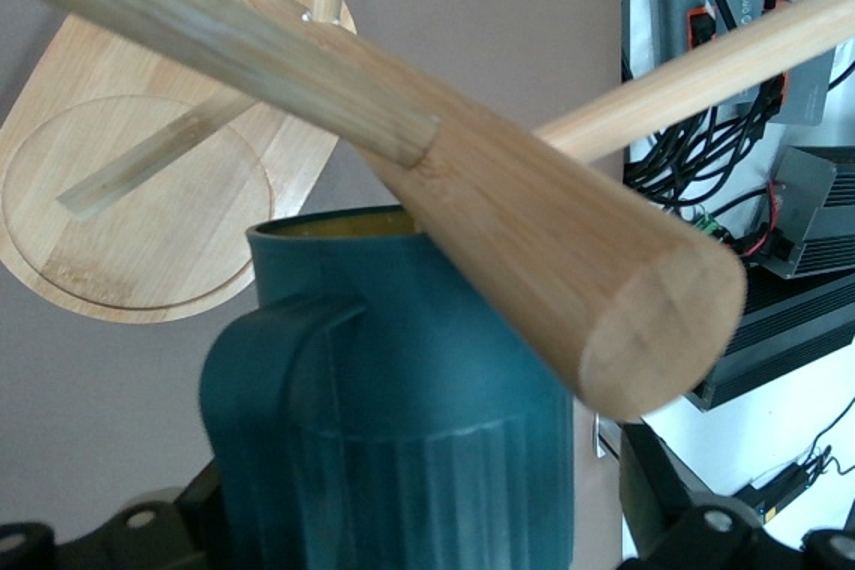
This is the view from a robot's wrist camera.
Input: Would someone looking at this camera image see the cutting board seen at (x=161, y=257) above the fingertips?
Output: yes
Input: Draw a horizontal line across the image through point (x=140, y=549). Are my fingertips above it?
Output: yes
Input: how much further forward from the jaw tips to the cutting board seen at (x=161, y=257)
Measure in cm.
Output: 15.4 cm
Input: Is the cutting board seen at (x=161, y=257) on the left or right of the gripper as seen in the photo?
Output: left
